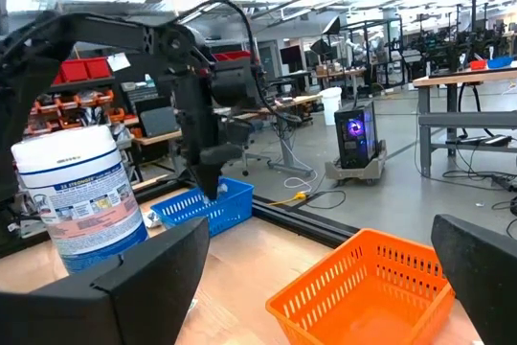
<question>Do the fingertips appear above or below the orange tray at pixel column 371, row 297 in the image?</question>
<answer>Above.</answer>
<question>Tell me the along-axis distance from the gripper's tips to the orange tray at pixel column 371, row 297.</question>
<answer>About 16.8 centimetres.</answer>
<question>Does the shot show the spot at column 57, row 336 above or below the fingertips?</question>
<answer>Below.</answer>
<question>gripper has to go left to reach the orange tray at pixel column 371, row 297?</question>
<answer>Nope.</answer>
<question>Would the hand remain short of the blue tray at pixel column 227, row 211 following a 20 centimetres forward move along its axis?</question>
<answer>Yep.</answer>
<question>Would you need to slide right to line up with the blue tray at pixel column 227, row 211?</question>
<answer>Nope.</answer>
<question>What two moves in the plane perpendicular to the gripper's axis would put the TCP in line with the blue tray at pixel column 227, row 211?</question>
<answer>Left: 11.7 centimetres; down: 18.6 centimetres.</answer>
